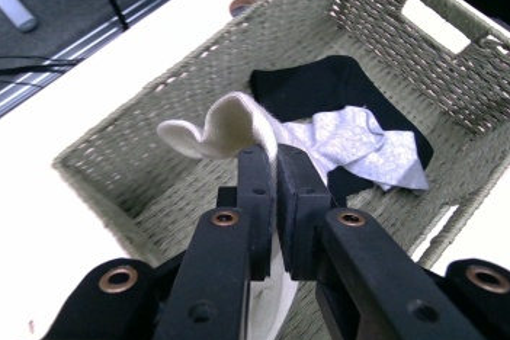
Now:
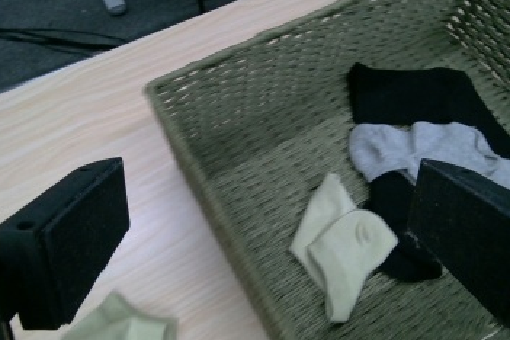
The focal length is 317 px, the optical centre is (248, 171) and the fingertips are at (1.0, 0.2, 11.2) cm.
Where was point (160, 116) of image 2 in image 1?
[74, 186]
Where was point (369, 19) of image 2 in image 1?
[249, 38]
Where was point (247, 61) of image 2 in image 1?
[143, 110]
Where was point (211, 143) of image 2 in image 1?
[138, 176]
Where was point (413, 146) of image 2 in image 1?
[314, 138]
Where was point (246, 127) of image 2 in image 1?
[167, 153]
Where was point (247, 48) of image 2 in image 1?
[137, 102]
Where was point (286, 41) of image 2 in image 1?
[173, 82]
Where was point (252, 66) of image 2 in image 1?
[149, 111]
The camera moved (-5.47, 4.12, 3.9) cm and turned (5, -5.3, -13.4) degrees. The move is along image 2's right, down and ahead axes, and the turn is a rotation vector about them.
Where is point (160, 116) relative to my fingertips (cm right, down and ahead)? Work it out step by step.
Same point in image 1: (74, 186)
Lens distortion: small
Corrected for the turn = (74, 186) rotated by (-5, 5.3, 13.4) degrees = (108, 177)
Disparity in y = 177 - 116 = 61 px
Pixels from centre = 177 - 171 = 6 px
Depth = (focal length * move down - pixels from centre * move ahead) / disparity = (317 * 4.12 - 6 * 3.9) / 61 = (1306.04 - 23.4) / 61 = 1282.64 / 61 = 21.0 cm
Right of the camera = (x - centre x) * depth / focal length = (160 - 248) * 21.0 / 317 = -5.8 cm
Down from the camera = (y - centre y) * depth / focal length = (116 - 171) * 21.0 / 317 = -3.6 cm
From the fingertips = (right, down, depth) - fingertips = (-5.8, -3.6, 21.0) - (1.0, 0.2, 11.2) = (-6.8, -3.8, 9.8) cm
Between the fingers? no
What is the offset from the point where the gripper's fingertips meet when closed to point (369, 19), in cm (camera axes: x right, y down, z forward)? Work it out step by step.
Same point in image 1: (249, 38)
Lens distortion: small
Corrected for the turn = (249, 38) rotated by (-5, 5.3, 13.4) degrees = (305, 75)
Disparity in x = 305 - 369 = -64 px
Pixels from centre = 305 - 248 = 57 px
Depth = (focal length * move right - pixels from centre * move ahead) / disparity = (317 * (-5.47) - 57 * 3.9) / (-64) = (-1733.99 - 222.3) / (-64) = -1956.29 / (-64) = 30.6 cm
Right of the camera ~ 11.8 cm
Down from the camera ~ -14.8 cm
From the fingertips = (right, down, depth) - fingertips = (11.8, -14.8, 30.6) - (1.0, 0.2, 11.2) = (10.8, -15.0, 19.4) cm
Between the fingers? no
